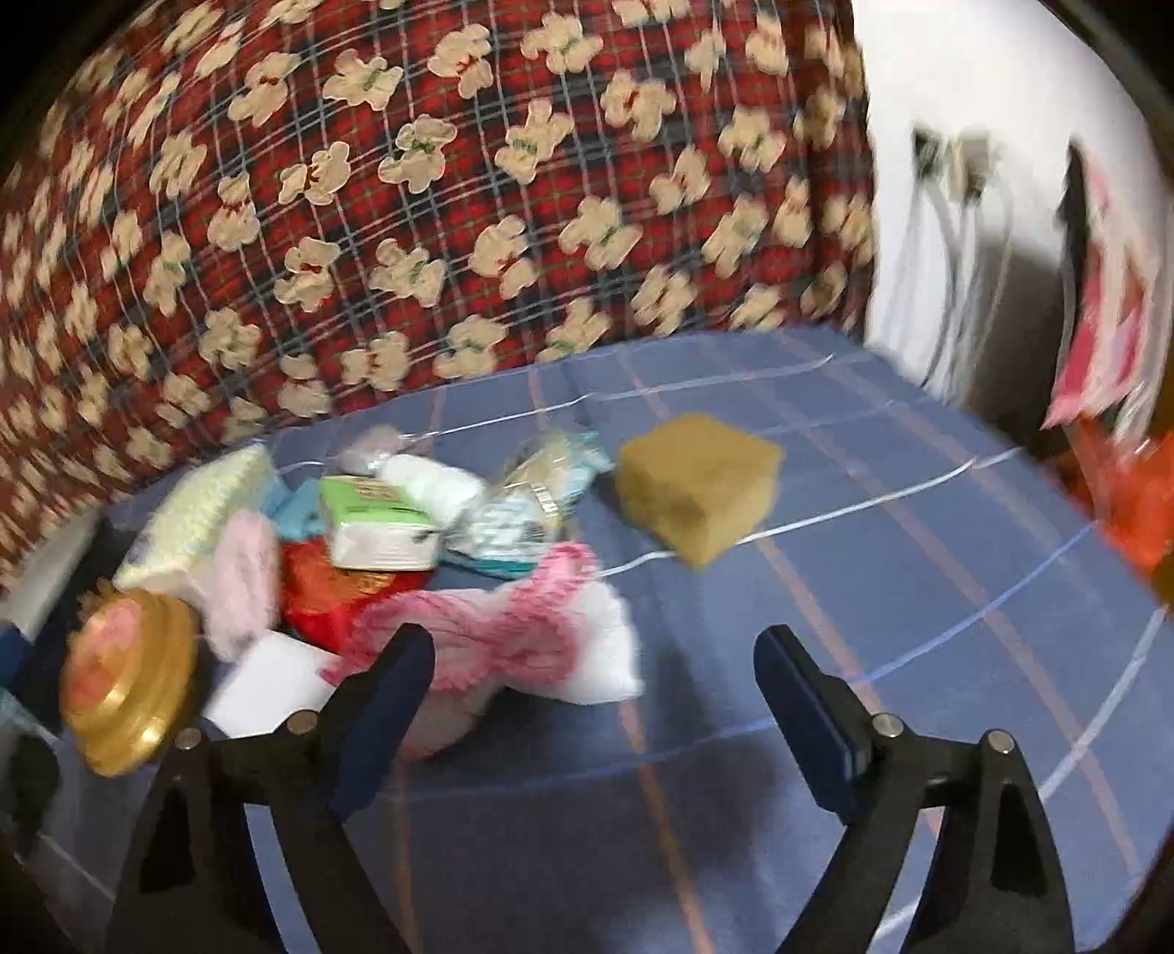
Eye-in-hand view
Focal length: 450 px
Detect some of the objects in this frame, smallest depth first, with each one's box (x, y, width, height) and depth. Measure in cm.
1. pink and white cloth: [322, 542, 321, 216]; 13.7 cm
2. pink fuzzy cloth: [200, 511, 80, 150]; 15.3 cm
3. red plastic packet: [281, 538, 150, 116]; 17.4 cm
4. green and white box: [320, 476, 122, 96]; 17.7 cm
5. yellow sponge block: [616, 414, 167, 154]; 19.0 cm
6. white rolled cloth: [377, 454, 110, 77]; 22.9 cm

